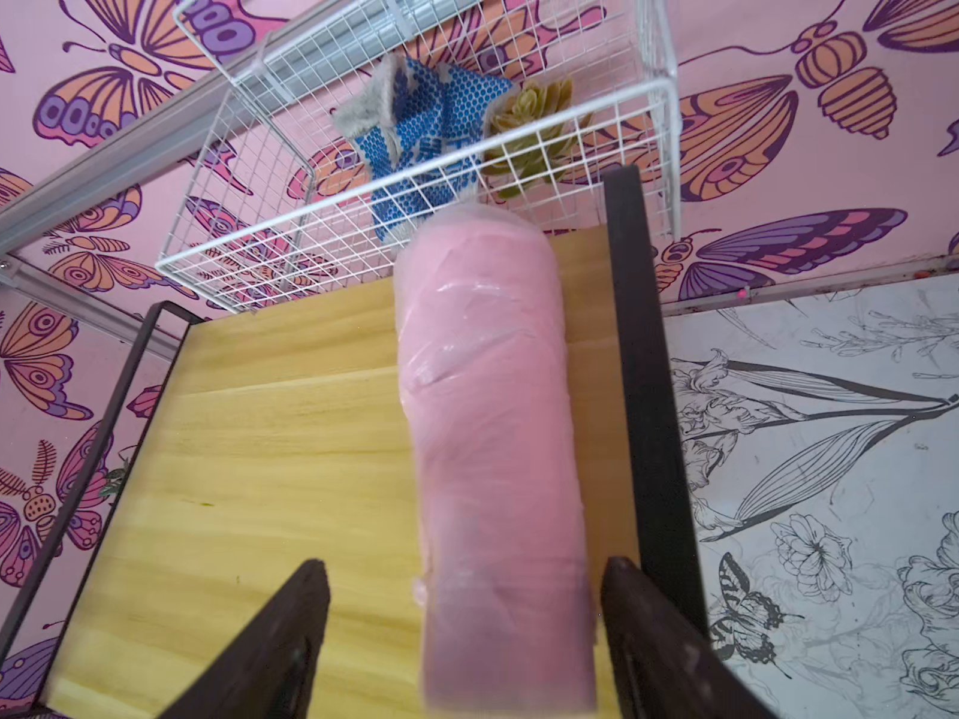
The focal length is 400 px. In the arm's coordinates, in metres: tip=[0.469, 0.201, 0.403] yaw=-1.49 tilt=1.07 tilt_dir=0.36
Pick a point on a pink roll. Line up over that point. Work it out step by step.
Pink roll: at (506, 657)
Going straight down, the gripper lands at: (465, 583)
Error right in the picture ≈ 0.011 m
Error up in the picture ≈ -0.012 m
Picture right, in the arm's axes = (cos(yaw), sin(yaw)) = (cos(-1.49), sin(-1.49)) = (0.081, -0.997)
Picture up, in the arm's axes = (-sin(yaw), cos(yaw)) = (0.997, 0.081)
Move = error right × picture right + error up × picture up = 0.011 × (0.081, -0.997) + (-0.012) × (0.997, 0.081) = (-0.011, -0.012) m
Goal = tip + move = (0.469, 0.201) + (-0.011, -0.012) = (0.458, 0.189) m
Distance to move = √((-0.011)² + (-0.012)²) = 0.016 m
Lined up already (within 0.02 m)? 0.016 < 0.02, so yes
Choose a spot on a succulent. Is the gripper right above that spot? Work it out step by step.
Succulent: at (539, 100)
Going straight down, the gripper lands at: (465, 583)
Error right in the picture ≈ 0.029 m
Error up in the picture ≈ 0.207 m
Picture right, in the arm's axes = (cos(yaw), sin(yaw)) = (cos(-1.49), sin(-1.49)) = (0.081, -0.997)
Picture up, in the arm's axes = (-sin(yaw), cos(yaw)) = (0.997, 0.081)
Move = error right × picture right + error up × picture up = 0.029 × (0.081, -0.997) + 0.207 × (0.997, 0.081) = (0.209, -0.012) m
Goal = tip + move = (0.469, 0.201) + (0.209, -0.012) = (0.678, 0.189) m
Distance to move = √(0.209² + (-0.012)²) = 0.209 m
Lined up (within 0.02 m)? 0.209 ≥ 0.02, so no
